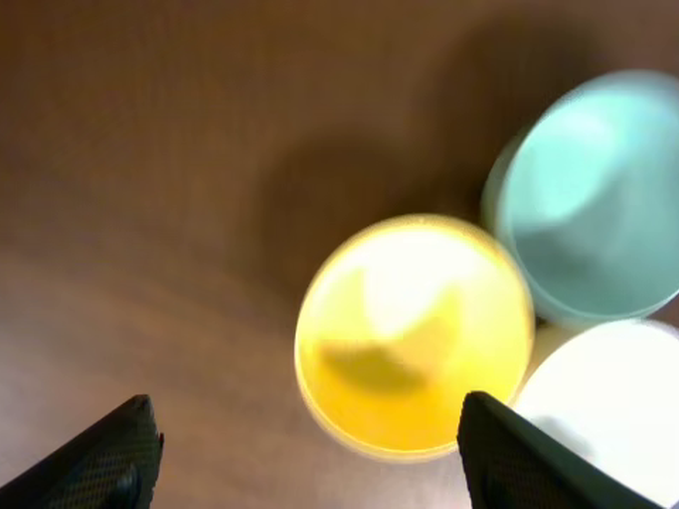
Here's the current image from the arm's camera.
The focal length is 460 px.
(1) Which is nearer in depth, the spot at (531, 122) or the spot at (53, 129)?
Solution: spot at (53, 129)
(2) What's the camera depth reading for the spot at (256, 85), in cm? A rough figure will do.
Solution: 25
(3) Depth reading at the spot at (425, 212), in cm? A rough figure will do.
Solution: 28
